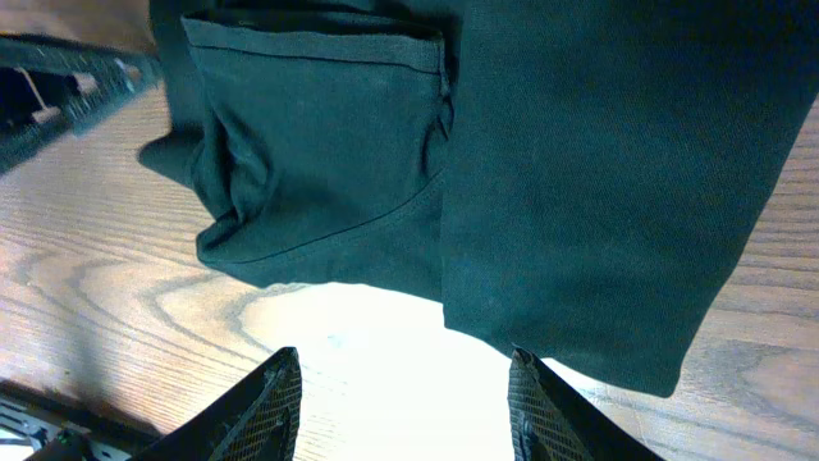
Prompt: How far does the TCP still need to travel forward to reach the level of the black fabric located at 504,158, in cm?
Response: 10.5

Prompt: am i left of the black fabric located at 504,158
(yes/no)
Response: yes

